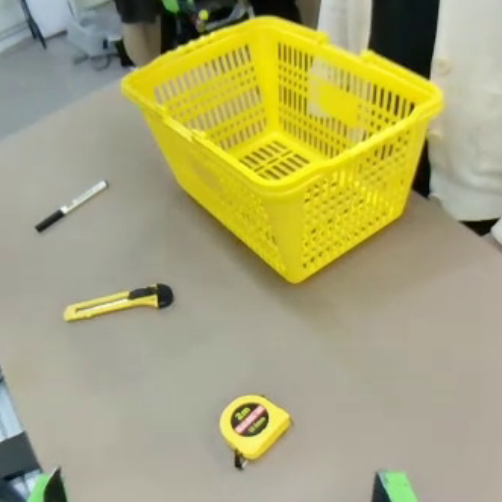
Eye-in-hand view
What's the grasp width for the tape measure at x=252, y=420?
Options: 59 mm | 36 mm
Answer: 59 mm
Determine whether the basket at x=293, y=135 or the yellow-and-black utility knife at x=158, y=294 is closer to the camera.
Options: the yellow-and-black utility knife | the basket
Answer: the yellow-and-black utility knife
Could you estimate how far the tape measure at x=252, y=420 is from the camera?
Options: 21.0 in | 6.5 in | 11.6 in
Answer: 21.0 in
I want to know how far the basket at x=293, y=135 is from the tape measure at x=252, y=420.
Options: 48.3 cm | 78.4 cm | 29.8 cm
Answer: 48.3 cm
